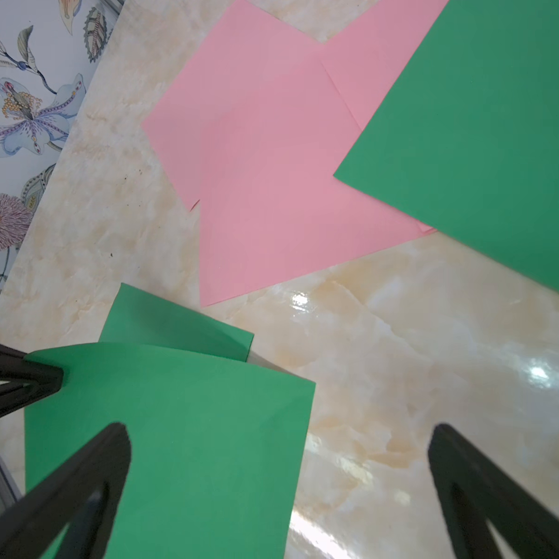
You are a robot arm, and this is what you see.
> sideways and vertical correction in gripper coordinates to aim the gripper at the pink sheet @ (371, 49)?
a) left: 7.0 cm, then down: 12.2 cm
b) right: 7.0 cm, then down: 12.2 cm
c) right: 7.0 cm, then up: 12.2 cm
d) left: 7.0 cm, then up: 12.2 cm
c)
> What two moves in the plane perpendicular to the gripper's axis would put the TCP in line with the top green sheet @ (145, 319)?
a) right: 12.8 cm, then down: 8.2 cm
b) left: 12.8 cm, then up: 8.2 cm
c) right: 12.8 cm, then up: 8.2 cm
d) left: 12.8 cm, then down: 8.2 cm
d)
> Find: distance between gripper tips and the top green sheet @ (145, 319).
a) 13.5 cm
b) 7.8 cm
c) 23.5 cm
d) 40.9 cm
c)
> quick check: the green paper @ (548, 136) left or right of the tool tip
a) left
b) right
b)
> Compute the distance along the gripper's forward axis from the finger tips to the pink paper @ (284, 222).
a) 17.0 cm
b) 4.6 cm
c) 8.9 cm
a)
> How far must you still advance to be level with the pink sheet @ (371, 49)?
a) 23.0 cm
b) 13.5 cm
a)
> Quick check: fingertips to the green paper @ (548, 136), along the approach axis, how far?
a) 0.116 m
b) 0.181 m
a)
